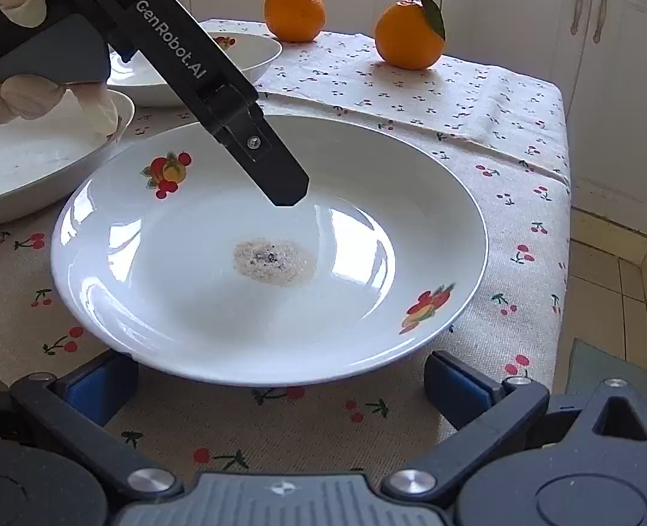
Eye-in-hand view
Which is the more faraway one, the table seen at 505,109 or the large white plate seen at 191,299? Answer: The table, I'd say.
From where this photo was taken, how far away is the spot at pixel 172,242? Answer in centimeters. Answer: Depth: 18.2 cm.
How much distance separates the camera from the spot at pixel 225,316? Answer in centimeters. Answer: Roughly 15.5 cm.
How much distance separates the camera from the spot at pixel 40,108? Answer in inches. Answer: Roughly 6.1 in from the viewpoint.
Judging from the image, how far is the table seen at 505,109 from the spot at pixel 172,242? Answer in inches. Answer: 14.1 in
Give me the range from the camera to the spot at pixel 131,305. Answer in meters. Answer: Somewhere near 0.148 m.
